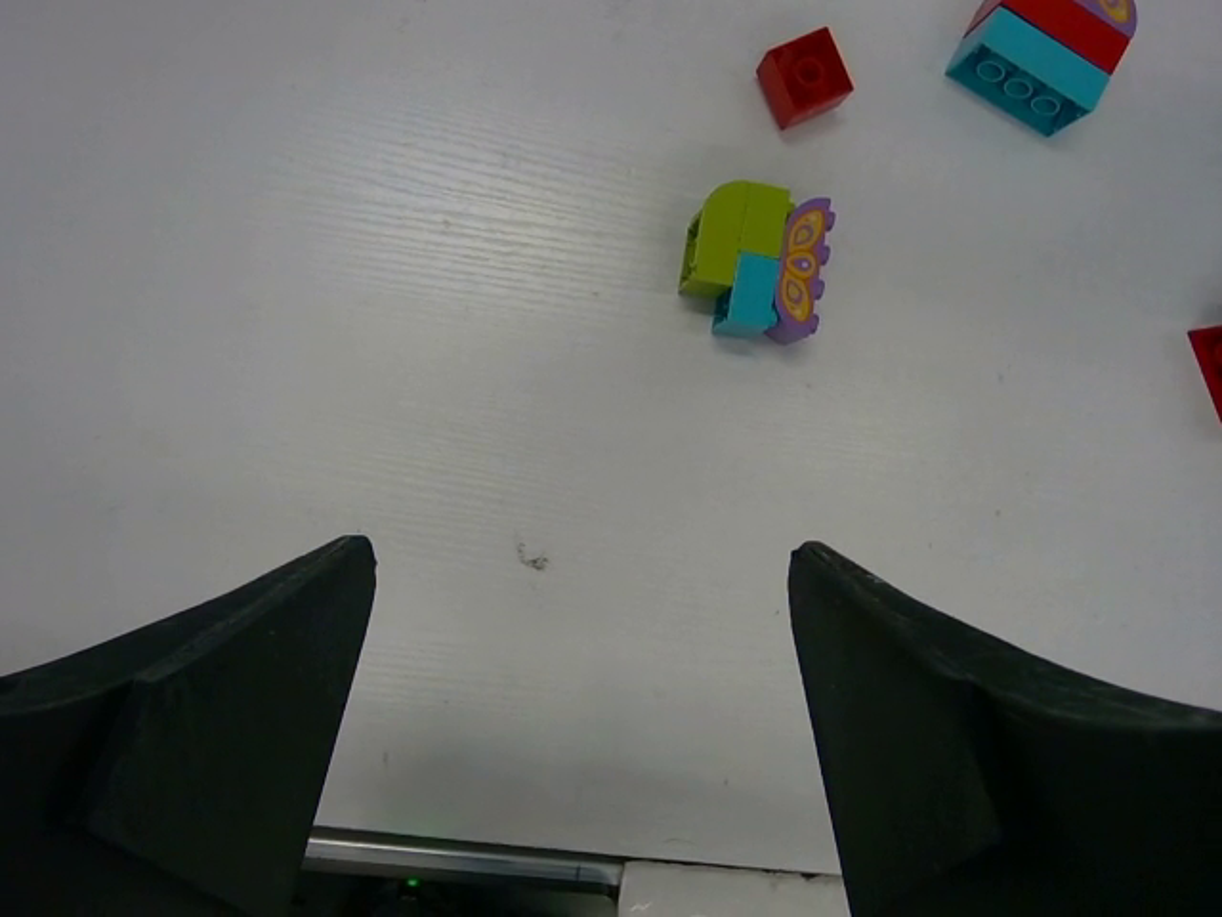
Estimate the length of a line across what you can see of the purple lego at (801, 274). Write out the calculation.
True span ≈ 6.4 cm
Edges: (789, 342), (816, 200)
Span in the image = √((816 - 789)² + (342 - 200)²) = 145 px
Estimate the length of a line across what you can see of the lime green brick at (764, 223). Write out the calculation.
True span ≈ 3.0 cm
Edges: (759, 253), (772, 186)
Span in the image = √((772 - 759)² + (253 - 186)²) = 68 px
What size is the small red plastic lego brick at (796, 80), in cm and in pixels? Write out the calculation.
True span ≈ 3.8 cm
Edges: (764, 94), (843, 61)
Span in the image = √((843 - 764)² + (94 - 61)²) = 86 px
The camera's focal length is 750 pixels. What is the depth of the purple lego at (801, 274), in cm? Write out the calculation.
Distance = focal length × true span / span in the image = 750 × 6.4 / 145 = 33.1 cm
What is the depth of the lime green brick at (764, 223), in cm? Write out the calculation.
Distance = focal length × true span / span in the image = 750 × 3.0 / 68 = 33.1 cm
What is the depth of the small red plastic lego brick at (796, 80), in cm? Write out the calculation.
Distance = focal length × true span / span in the image = 750 × 3.8 / 86 = 33.1 cm
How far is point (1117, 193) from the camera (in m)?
0.38
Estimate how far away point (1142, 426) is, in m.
0.38
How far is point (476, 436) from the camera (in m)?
0.35
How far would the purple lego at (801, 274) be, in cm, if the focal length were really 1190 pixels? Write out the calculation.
Distance = focal length × true span / span in the image = 1190 × 6.4 / 145 = 52.5 cm
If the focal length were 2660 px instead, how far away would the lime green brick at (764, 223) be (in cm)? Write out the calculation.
Distance = focal length × true span / span in the image = 2660 × 3.0 / 68 = 117.4 cm
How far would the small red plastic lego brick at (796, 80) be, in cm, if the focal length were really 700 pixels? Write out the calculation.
Distance = focal length × true span / span in the image = 700 × 3.8 / 86 = 30.9 cm
